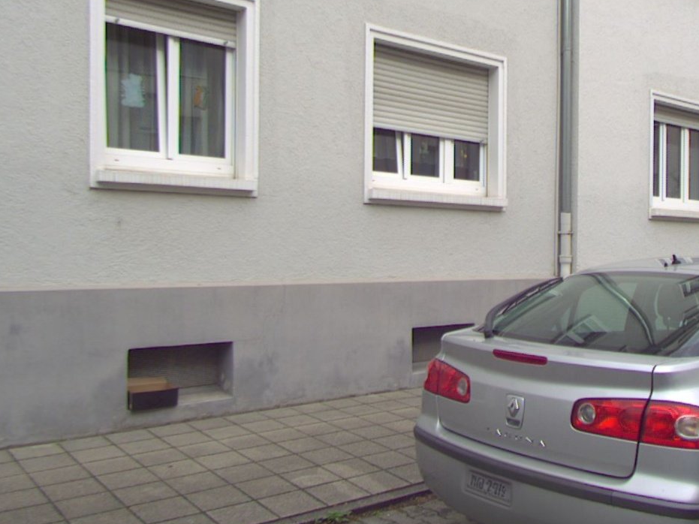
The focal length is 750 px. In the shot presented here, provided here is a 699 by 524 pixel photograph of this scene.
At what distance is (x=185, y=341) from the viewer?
594 cm

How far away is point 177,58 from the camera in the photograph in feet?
20.3

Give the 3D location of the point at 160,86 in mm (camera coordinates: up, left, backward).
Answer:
(1351, 1485, -6190)

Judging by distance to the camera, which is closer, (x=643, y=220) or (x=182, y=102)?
(x=182, y=102)

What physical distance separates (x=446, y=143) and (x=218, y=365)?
322 cm

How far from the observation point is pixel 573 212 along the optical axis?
8.38 meters

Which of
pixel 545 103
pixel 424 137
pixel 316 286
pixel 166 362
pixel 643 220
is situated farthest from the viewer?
pixel 643 220

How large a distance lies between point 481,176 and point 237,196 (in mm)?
2982

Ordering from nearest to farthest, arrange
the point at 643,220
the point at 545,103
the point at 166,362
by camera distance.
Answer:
the point at 166,362 → the point at 545,103 → the point at 643,220

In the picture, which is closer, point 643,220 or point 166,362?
point 166,362

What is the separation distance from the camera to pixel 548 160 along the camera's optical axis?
8318mm

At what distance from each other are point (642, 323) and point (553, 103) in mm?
4259

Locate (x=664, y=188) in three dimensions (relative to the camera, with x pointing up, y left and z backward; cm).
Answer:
(95, -425, -961)

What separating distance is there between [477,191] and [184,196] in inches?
131

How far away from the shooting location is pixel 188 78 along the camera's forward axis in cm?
646

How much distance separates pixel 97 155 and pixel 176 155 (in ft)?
2.25

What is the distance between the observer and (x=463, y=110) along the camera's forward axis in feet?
25.5

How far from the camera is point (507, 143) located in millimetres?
7978

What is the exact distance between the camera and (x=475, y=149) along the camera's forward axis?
27.0ft

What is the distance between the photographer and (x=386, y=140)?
759cm

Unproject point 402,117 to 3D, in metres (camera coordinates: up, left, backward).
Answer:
(1.37, -0.53, -7.36)

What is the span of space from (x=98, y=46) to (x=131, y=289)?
67.6 inches

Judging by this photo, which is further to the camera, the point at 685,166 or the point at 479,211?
the point at 685,166
